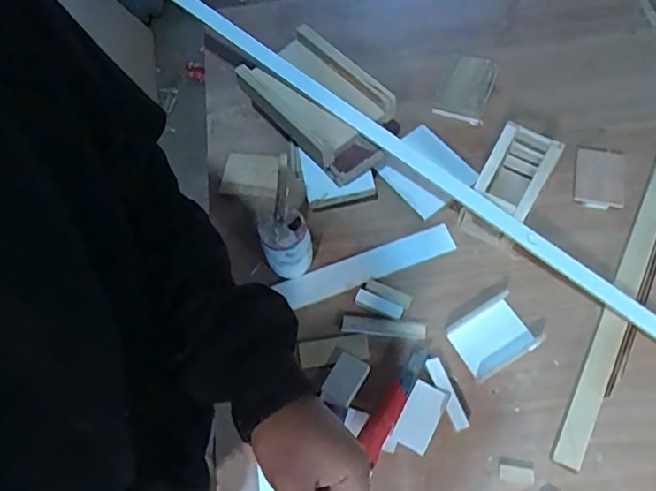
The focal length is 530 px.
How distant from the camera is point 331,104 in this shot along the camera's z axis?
0.75m

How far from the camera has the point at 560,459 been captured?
2.028 feet

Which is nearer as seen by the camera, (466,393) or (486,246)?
(466,393)

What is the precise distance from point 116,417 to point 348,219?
1.674 feet

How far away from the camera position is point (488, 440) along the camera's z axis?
632 millimetres

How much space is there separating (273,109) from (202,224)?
36.9cm

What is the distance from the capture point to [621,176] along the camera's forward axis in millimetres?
787

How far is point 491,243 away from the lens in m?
0.75

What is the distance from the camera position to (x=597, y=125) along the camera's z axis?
832 millimetres

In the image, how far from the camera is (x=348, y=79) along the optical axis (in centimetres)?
77.7

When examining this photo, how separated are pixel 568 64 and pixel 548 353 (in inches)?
19.72

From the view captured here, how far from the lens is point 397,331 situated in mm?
697

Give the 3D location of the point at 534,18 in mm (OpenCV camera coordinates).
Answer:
(380, -419, 980)

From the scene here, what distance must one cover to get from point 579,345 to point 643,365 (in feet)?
0.25

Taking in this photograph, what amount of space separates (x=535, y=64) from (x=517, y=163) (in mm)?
239

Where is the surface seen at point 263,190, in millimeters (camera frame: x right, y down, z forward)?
(-98, -85, 814)

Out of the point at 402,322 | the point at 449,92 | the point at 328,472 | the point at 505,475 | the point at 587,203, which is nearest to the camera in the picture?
the point at 328,472

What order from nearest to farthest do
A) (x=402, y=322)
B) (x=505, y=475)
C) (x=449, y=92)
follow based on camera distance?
1. (x=505, y=475)
2. (x=402, y=322)
3. (x=449, y=92)

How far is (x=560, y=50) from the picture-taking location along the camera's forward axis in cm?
89.8

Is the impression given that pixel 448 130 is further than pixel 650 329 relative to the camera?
Yes

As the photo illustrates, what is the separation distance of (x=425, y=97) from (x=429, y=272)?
0.31 m

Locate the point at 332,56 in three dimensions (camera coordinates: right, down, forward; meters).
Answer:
(0.007, -0.282, 0.793)

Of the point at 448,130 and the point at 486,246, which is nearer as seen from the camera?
the point at 486,246
